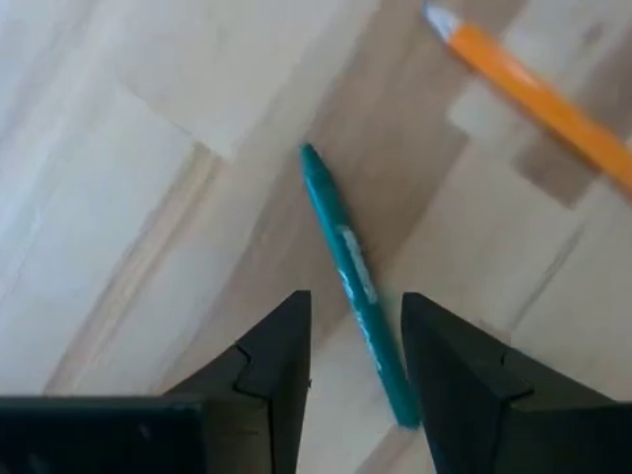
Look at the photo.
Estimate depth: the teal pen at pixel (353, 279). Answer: 12.5 centimeters
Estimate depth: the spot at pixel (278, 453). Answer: 6.8 centimeters
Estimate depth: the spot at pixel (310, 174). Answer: 12.5 centimeters
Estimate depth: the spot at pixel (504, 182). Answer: 11.9 centimeters
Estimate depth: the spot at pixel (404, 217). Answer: 12.4 centimeters
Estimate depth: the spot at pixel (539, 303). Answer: 12.0 centimeters
